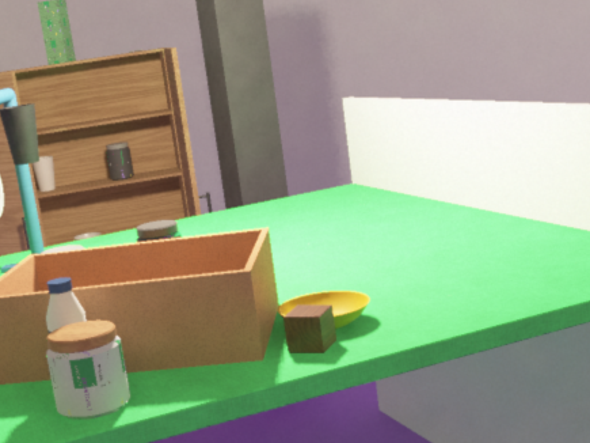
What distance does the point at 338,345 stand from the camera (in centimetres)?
132.4

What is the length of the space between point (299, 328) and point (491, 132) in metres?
0.82

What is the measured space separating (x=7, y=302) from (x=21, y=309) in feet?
0.07

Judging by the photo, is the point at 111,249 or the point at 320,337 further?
the point at 111,249

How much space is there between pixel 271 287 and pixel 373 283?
19.6cm

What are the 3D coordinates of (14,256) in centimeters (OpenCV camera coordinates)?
(-62.0, 7.6, 220.3)

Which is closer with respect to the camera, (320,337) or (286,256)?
(320,337)

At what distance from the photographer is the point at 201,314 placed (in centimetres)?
129.5

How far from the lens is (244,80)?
2725mm

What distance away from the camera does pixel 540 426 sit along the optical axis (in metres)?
2.01

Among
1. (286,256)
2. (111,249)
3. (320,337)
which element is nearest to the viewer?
(320,337)

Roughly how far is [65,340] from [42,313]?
0.551ft

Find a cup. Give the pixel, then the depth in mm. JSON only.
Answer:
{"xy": [21, 132], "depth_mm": 1908}

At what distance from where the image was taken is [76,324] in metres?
1.22

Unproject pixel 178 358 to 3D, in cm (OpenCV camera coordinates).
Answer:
(-15.2, 17.8, 131.0)

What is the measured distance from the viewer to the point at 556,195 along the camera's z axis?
182.7 cm

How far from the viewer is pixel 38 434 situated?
1.14 m

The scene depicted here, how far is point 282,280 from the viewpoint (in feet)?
5.55
